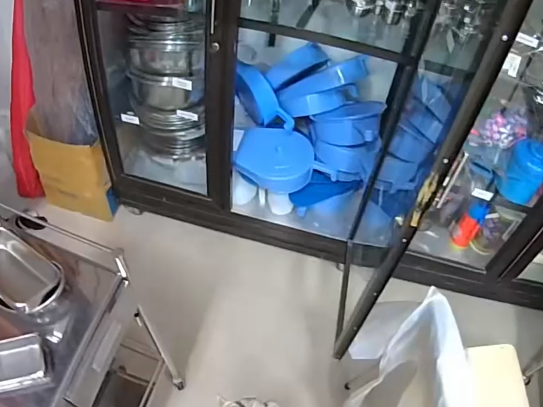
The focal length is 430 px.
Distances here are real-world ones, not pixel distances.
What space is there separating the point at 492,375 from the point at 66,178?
1736mm

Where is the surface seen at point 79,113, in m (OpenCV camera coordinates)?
(-0.772, -0.359, 1.576)

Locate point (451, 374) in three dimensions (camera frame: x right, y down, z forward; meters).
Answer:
(0.335, 0.328, 0.720)

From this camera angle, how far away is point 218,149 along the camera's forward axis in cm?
136.2

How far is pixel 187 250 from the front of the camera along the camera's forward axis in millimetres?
1877

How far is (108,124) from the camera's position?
150.4 centimetres

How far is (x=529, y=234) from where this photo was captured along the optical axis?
125.2 centimetres

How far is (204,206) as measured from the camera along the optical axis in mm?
1691

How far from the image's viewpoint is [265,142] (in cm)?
151.1

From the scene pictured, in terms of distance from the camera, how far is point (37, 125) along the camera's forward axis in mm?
1727

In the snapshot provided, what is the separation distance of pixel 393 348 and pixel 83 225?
151.1 centimetres

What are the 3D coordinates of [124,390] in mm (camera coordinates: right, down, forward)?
(-714, 861, 1806)

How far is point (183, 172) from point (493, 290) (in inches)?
51.14

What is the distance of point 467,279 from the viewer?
1.524 meters

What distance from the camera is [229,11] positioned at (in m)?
0.996

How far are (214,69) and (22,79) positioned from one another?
1.086 m
